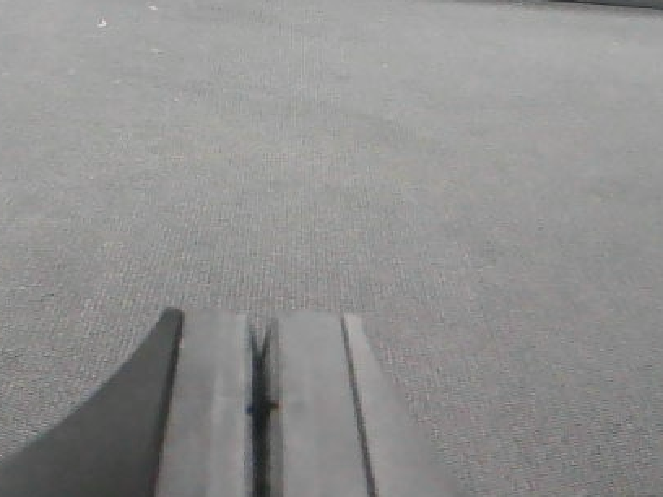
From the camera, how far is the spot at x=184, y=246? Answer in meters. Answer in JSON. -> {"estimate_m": 0.379}
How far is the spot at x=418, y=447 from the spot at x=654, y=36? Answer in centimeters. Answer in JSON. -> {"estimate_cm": 82.2}
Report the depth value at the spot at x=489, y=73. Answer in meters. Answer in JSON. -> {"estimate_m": 0.671}
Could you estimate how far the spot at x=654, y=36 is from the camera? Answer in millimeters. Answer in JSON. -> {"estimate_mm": 818}
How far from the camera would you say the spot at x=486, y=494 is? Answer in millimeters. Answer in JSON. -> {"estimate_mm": 288}
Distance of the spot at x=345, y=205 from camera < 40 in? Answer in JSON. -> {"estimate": true}
